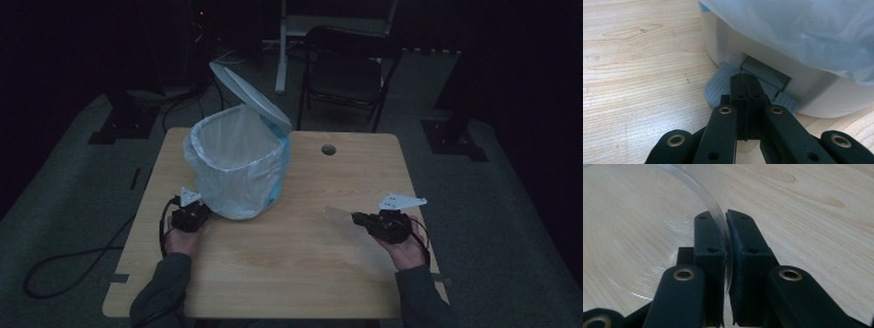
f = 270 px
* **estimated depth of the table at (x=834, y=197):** 26.0 cm
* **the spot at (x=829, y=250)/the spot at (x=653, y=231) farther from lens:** the spot at (x=829, y=250)
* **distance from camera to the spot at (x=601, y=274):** 16.2 cm
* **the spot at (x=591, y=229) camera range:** 15.5 cm
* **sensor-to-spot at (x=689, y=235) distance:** 17.3 cm
